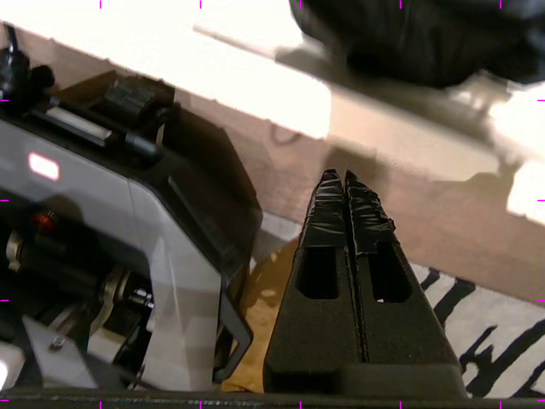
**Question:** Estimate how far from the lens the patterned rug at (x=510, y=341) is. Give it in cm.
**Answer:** 70.6

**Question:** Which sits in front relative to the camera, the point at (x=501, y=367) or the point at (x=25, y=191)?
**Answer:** point at (x=25, y=191)

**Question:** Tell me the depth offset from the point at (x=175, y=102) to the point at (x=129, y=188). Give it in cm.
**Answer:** -20.4

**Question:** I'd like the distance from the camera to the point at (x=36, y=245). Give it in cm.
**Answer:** 52.0

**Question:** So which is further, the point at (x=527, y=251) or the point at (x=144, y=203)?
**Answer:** point at (x=527, y=251)

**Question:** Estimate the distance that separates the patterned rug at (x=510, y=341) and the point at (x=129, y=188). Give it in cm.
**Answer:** 77.1

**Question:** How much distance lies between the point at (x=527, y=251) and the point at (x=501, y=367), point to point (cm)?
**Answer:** 31.3

